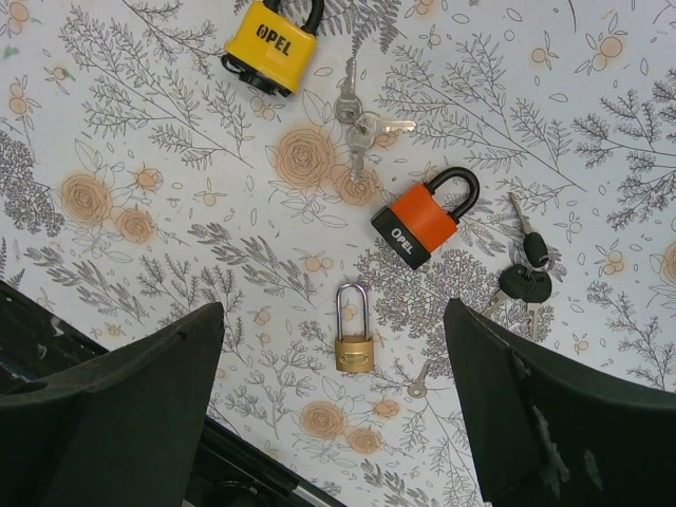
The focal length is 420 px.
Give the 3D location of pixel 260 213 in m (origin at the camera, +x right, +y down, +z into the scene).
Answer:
(-0.057, -0.032, 0.303)

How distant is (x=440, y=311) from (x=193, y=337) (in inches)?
9.05

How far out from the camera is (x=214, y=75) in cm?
27.6

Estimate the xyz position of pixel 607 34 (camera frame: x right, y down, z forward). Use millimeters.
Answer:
(163, -135, 248)

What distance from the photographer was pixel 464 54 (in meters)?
0.259

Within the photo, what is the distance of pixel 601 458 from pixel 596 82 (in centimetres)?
27.0

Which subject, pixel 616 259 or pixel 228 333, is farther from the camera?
pixel 228 333

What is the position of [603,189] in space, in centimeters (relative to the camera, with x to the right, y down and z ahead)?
(17.8, -4.6, 27.6)

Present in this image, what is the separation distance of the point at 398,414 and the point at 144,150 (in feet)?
0.941

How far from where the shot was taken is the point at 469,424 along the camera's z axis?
12.4cm

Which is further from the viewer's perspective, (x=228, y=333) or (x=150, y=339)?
(x=228, y=333)

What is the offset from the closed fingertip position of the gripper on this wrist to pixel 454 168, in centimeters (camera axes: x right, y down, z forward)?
(7.8, -7.8, 12.5)

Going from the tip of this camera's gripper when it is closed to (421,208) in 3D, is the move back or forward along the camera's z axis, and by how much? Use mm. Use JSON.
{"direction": "forward", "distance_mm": 123}

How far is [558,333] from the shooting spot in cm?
31.1

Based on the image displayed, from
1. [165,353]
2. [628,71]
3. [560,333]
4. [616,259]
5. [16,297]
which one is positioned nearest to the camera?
[165,353]

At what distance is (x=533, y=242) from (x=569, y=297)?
0.058 m

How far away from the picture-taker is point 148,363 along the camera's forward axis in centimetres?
9.1

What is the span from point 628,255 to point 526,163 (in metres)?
0.100

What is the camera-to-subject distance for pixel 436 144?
0.277 metres

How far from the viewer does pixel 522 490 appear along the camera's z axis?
8.8 centimetres

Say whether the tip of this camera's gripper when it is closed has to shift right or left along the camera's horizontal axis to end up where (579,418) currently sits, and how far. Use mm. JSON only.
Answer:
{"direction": "right", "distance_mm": 41}

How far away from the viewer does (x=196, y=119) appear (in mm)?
286

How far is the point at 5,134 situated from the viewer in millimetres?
302

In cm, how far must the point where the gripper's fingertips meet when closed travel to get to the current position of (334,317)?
17.8

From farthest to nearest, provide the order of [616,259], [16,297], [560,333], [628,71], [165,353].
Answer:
[16,297] > [560,333] > [616,259] > [628,71] > [165,353]

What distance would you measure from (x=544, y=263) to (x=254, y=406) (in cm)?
25.9

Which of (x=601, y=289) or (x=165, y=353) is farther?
(x=601, y=289)
